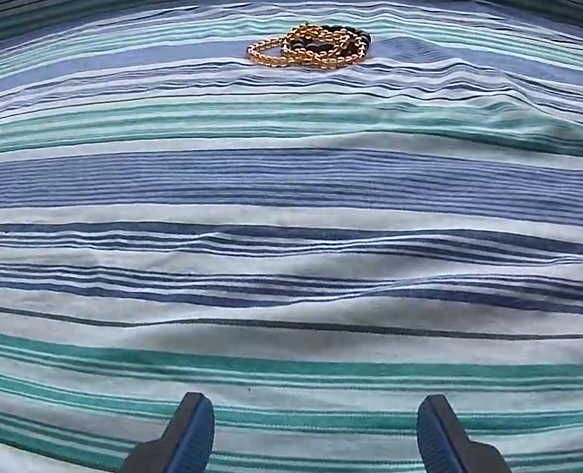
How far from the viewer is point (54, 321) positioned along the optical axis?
0.190 m

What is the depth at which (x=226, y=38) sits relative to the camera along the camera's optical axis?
1.455 ft

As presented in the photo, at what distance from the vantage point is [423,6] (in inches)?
20.42

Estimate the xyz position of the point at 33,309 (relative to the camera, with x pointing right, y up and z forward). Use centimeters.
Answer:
(-13.1, -3.3, 19.6)

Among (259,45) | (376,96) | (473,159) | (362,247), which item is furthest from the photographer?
(259,45)

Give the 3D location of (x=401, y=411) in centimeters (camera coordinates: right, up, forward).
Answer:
(4.1, -6.5, 15.3)

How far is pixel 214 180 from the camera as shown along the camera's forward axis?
257 millimetres

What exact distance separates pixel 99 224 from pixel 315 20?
0.361 m

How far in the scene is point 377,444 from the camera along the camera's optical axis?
0.145 meters

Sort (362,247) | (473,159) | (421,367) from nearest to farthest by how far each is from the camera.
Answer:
1. (421,367)
2. (362,247)
3. (473,159)

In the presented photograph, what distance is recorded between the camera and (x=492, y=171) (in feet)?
0.838

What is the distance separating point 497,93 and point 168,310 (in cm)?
29.9

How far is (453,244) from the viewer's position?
0.685 feet

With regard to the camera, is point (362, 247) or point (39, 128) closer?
point (362, 247)

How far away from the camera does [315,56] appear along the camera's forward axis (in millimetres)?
377

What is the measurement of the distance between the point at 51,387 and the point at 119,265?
0.233ft

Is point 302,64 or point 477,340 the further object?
point 302,64

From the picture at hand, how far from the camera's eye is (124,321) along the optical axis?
189 mm

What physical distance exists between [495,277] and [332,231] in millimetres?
83

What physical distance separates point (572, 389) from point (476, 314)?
55 mm

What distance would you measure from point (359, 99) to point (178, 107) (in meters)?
0.138

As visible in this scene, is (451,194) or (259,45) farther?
(259,45)

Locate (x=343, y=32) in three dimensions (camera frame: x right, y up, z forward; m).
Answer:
(0.049, 0.205, 0.410)
